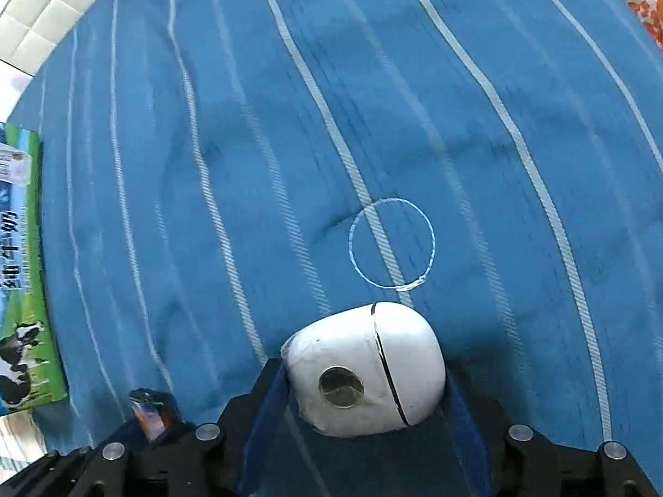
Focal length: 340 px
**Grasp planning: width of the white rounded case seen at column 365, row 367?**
about 5.2 centimetres

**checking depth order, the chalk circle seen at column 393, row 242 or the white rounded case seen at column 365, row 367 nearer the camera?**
the white rounded case

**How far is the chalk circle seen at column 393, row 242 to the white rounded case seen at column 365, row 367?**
about 5.5 centimetres

